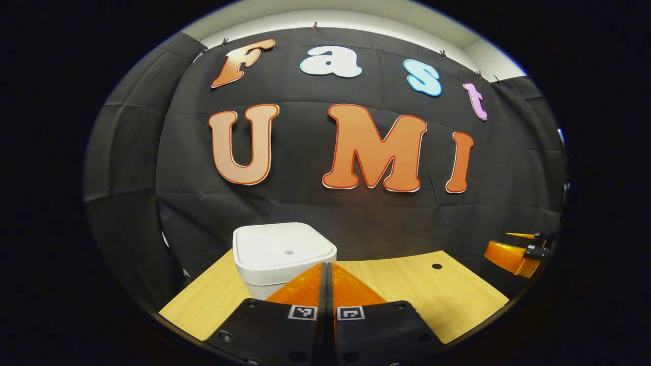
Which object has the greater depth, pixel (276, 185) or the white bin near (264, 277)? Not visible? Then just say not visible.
pixel (276, 185)
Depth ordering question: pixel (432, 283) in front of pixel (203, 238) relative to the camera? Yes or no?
yes
